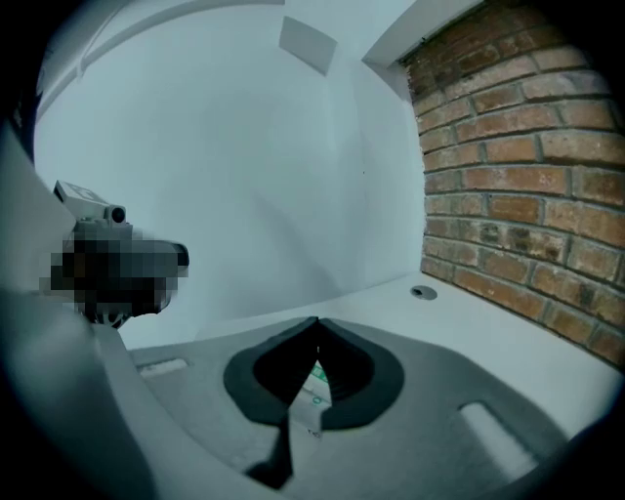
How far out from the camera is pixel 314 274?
1.680ft

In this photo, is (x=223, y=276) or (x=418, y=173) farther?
(x=223, y=276)

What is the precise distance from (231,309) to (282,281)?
0.710 ft

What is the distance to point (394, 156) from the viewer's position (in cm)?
32.7

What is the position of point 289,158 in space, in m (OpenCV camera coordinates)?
(-0.075, -0.272, 0.409)

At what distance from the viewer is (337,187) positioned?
46.1 cm

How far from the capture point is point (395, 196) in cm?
35.2

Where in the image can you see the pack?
(312, 386)

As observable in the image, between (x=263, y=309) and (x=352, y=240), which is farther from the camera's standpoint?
(x=263, y=309)

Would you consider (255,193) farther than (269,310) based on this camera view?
No

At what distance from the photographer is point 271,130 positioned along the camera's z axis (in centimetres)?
37.4

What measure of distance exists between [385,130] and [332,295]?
564 millimetres

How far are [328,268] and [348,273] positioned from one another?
0.248 ft

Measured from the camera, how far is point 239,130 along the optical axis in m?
0.350

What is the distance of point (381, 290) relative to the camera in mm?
358

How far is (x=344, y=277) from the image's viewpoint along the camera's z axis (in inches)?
20.16

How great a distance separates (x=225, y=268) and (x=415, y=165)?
655mm

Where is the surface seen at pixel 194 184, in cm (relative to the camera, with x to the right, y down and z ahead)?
(-36.0, -19.2, 35.4)
